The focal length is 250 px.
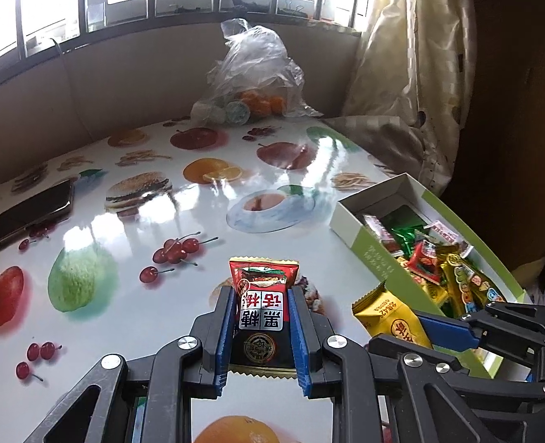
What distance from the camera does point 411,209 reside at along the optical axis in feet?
1.031

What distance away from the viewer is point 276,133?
43.6 centimetres

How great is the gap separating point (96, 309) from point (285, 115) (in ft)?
1.425

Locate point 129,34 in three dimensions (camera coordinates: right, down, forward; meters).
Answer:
(-0.265, -0.362, 0.327)

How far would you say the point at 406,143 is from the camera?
0.601 m

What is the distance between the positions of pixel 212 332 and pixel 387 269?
0.188 m

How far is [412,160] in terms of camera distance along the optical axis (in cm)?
60.5

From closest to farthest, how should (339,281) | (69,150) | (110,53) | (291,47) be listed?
(339,281), (110,53), (69,150), (291,47)

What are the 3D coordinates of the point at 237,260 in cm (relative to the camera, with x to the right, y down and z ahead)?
(-1.9, 2.1, 13.5)

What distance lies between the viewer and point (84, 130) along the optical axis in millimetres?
378

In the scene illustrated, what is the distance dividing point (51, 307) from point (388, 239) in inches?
13.57

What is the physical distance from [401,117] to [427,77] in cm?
15.2

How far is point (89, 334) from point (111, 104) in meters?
0.429

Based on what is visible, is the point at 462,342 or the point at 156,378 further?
the point at 462,342

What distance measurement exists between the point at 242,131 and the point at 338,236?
0.269 meters

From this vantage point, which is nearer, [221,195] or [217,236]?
[217,236]

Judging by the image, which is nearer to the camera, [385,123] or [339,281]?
[339,281]

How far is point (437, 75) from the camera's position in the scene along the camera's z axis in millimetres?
485

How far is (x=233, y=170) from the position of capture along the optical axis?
33.8 centimetres

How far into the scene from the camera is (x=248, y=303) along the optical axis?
4.36 inches

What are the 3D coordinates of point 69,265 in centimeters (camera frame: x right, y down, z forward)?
(-21.4, 4.4, 20.3)

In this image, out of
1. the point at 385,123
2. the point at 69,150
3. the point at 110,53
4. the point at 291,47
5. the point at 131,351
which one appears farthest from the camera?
the point at 385,123

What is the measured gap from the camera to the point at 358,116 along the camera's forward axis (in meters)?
0.632
